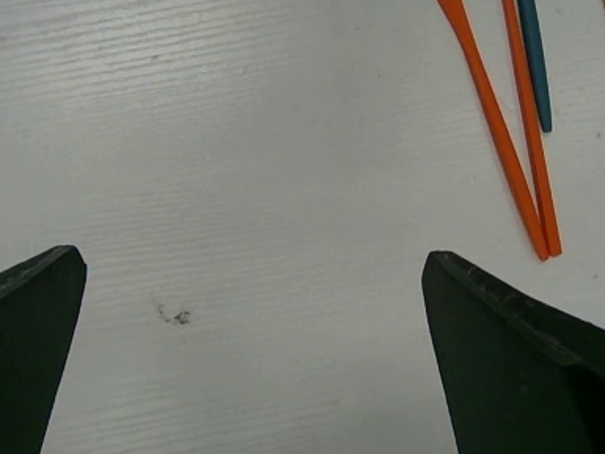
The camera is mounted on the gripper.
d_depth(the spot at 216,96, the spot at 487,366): 18.8 cm
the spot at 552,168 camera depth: 31.6 cm
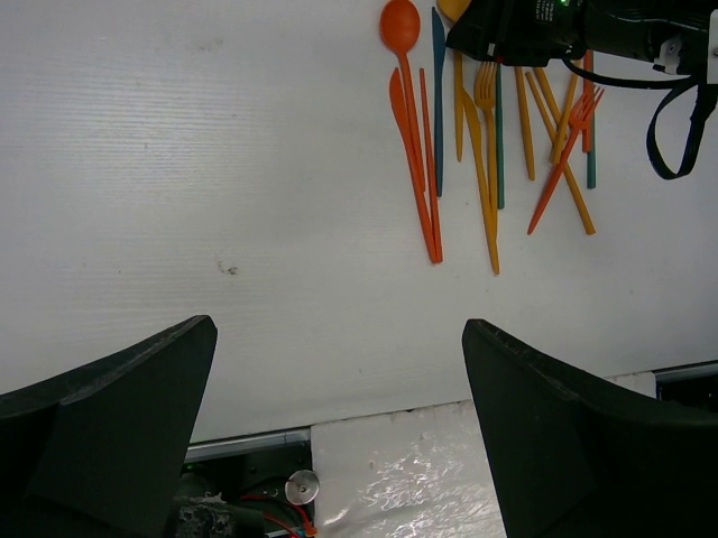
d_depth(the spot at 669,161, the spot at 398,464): 11.2 cm
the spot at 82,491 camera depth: 7.9 cm
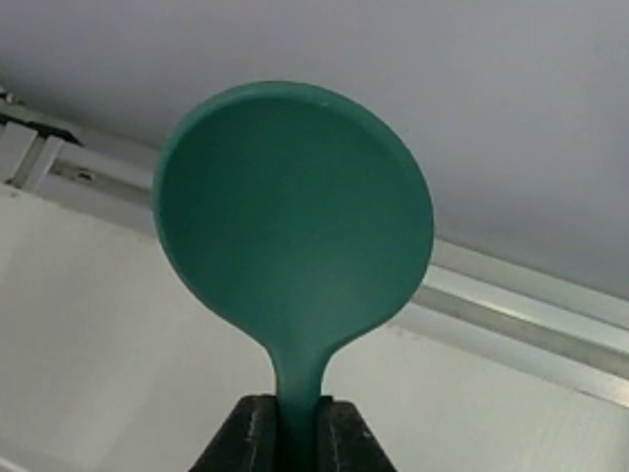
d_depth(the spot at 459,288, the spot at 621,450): 5.9 cm
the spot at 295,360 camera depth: 13.9 cm
